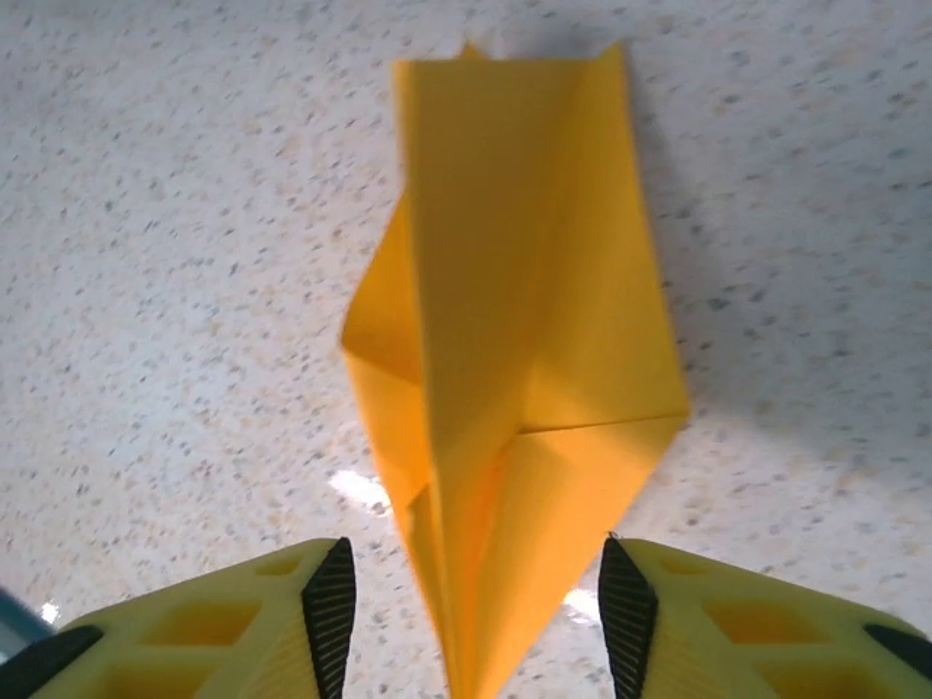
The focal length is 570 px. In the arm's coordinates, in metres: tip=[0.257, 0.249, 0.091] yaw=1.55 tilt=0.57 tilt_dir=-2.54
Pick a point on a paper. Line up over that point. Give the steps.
Paper: at (510, 350)
Going straight down, the gripper lands at: (561, 478)
Gap right in the image ≈ -0.011 m
Gap up in the image ≈ 0.036 m
Image right, in the arm's axes = (cos(yaw), sin(yaw)) = (cos(1.55), sin(1.55)) = (0.021, 1.000)
Image up, in the arm's axes = (-sin(yaw), cos(yaw)) = (-1.000, 0.021)
Move = gap right × image right + gap up × image up = -0.011 × (0.021, 1.000) + 0.036 × (-1.000, 0.021) = (-0.036, -0.010) m
Target = tip + move = (0.257, 0.249) + (-0.036, -0.010) = (0.221, 0.239) m
Length of the move = √((-0.036)² + (-0.010)²) = 0.037 m
Lined up to begin with (within 0.02 m)? 0.037 ≥ 0.02, so no
